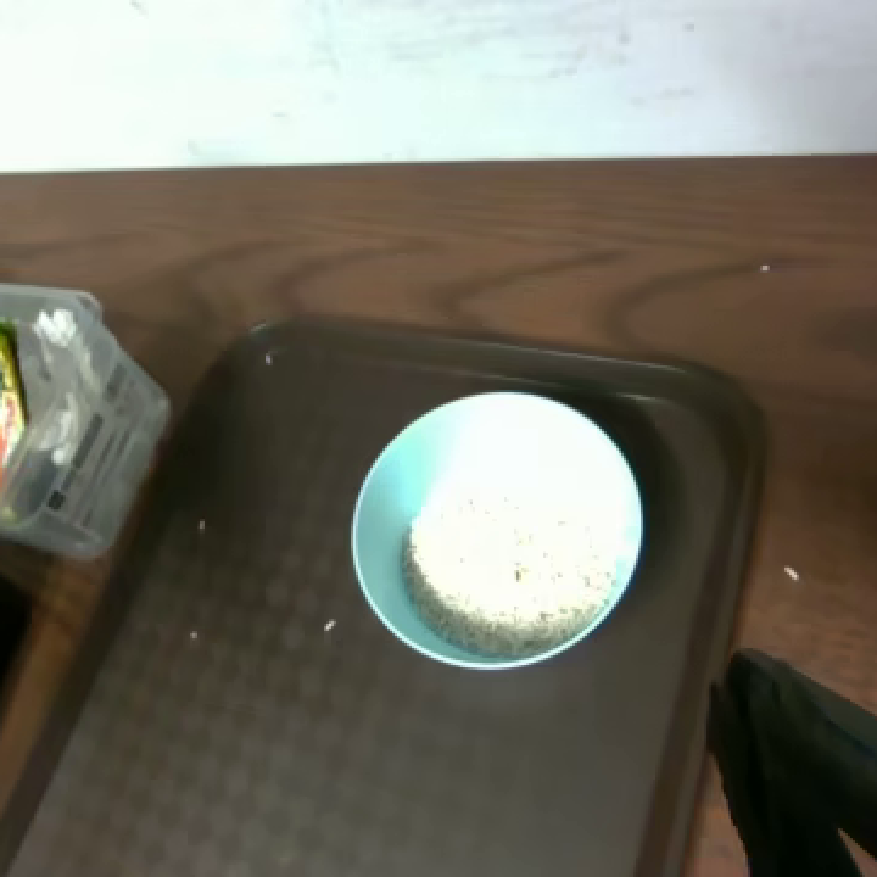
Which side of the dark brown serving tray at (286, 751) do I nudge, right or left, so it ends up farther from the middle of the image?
right
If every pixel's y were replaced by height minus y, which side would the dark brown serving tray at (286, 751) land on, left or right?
left
